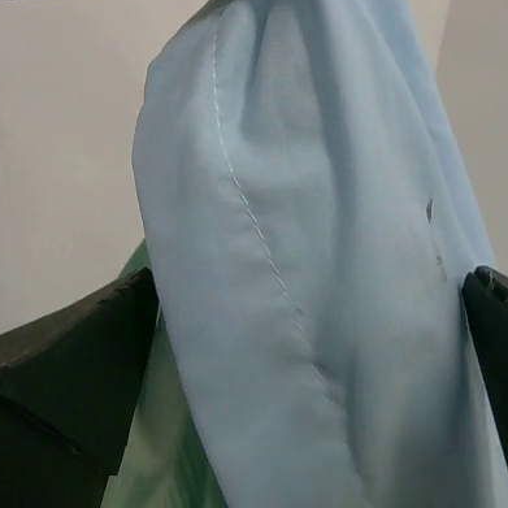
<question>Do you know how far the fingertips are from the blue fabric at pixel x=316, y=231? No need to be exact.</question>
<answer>30 millimeters</answer>
